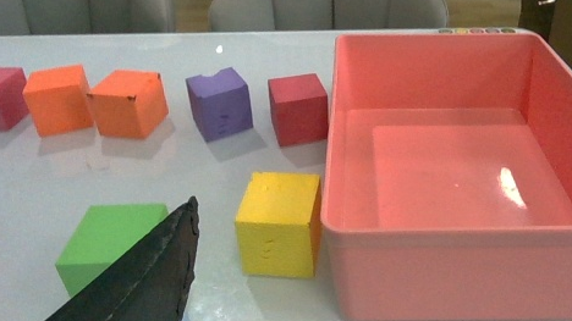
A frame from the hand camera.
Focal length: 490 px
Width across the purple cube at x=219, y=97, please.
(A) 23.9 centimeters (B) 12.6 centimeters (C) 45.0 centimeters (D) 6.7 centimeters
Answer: D
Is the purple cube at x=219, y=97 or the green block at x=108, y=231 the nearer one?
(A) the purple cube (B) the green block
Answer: B
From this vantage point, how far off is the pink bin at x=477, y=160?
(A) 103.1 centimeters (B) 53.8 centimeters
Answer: B
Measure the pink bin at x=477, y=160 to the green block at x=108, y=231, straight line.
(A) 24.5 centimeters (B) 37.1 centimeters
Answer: B
